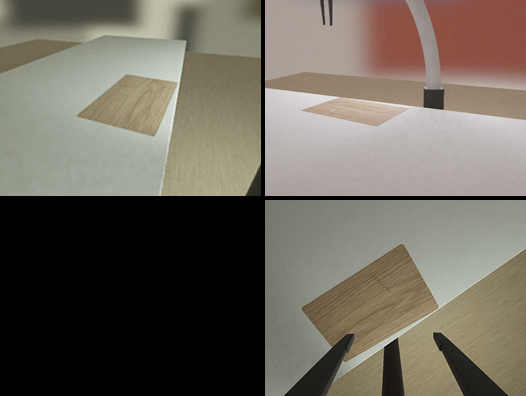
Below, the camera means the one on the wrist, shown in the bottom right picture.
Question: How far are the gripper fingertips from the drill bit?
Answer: ~29.4 cm

